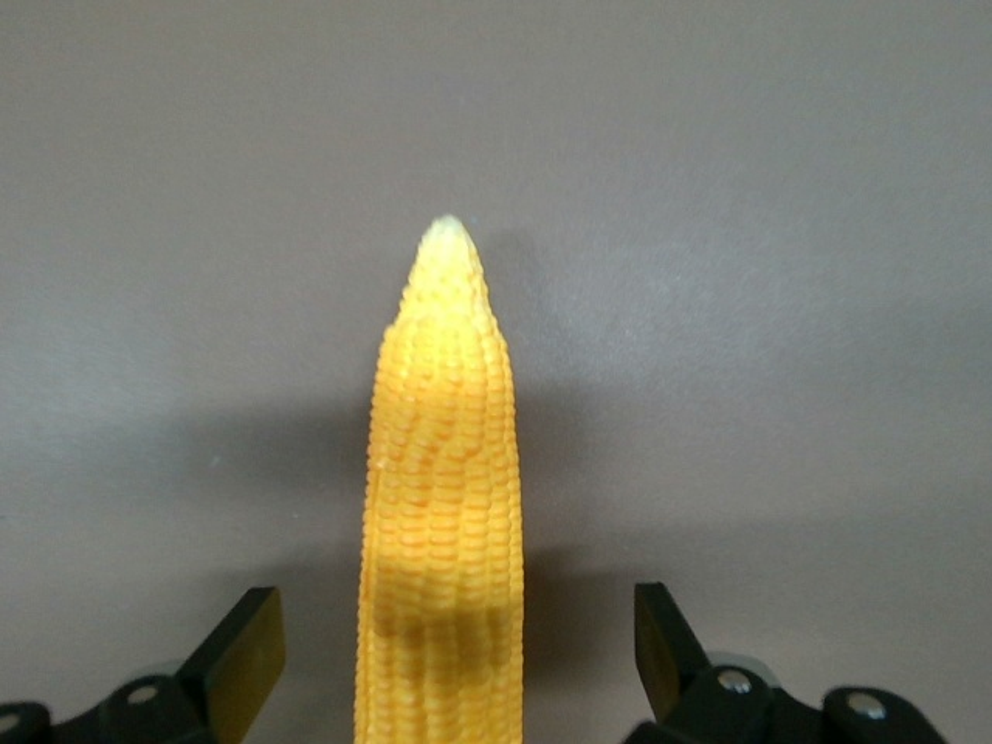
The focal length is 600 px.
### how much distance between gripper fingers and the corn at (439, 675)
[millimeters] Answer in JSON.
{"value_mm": 22}

